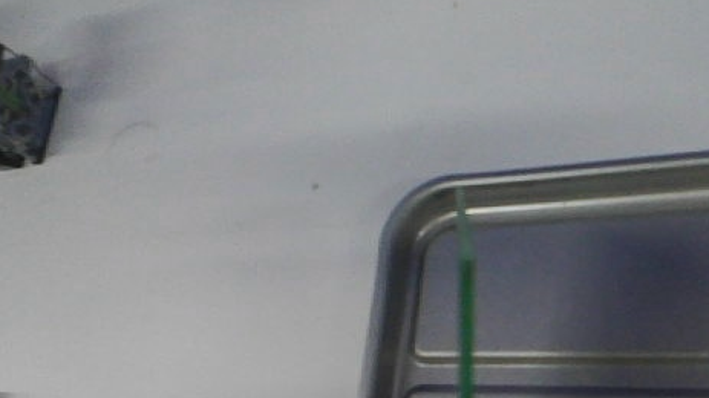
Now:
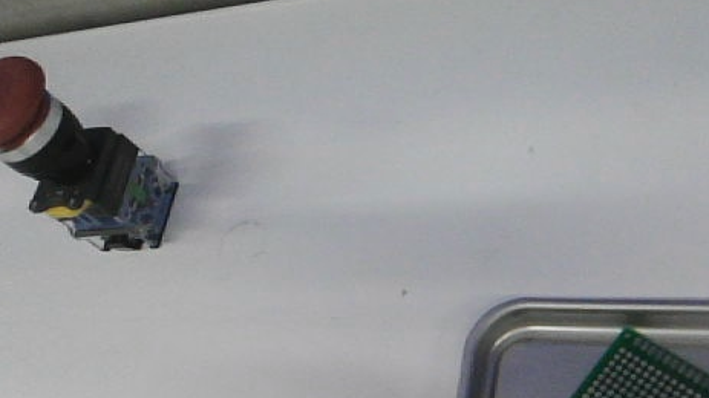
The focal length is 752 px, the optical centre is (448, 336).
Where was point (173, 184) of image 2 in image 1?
[55, 89]
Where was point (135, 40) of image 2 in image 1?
out of view
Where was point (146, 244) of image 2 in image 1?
[27, 160]
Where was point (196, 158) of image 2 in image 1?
[80, 57]
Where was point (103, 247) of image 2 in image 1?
out of view
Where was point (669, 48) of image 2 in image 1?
out of view
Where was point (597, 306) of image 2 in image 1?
[532, 177]
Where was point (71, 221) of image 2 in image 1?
out of view
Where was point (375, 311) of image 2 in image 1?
[283, 211]
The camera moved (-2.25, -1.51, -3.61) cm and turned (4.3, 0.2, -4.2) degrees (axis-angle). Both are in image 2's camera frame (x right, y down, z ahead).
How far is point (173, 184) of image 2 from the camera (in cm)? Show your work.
Match in image 1: (55, 89)
Lens distortion: small
With the camera's turn undone = (55, 89) rotated by (-4.3, -0.2, 4.2) degrees = (77, 122)
Shift in x = 77 - 173 = -96 px
Pixels from centre = 77 - 448 = -371 px
Depth = (focal length * move right - pixels from centre * move ahead) / shift = (752 * (-2.25) - (-371) * (-3.61)) / (-96) = (-1692 - 1339.31) / (-96) = -3031.31 / (-96) = 31.6 cm
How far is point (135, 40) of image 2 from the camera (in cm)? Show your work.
Match in image 1: out of view, so can't triangulate
Estimated depth ≈ 37.4 cm
